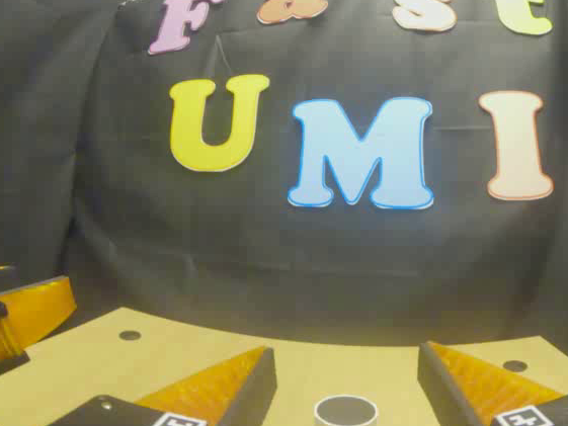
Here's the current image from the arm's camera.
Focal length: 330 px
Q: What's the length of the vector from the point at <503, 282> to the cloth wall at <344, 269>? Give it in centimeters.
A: ~39.6 centimeters
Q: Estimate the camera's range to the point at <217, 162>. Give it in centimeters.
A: ~87.0 centimeters
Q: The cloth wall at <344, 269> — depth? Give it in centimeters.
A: ~75.9 centimeters
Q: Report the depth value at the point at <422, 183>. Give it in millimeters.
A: ~711 millimeters
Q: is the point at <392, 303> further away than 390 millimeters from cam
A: yep
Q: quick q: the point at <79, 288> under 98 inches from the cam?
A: yep
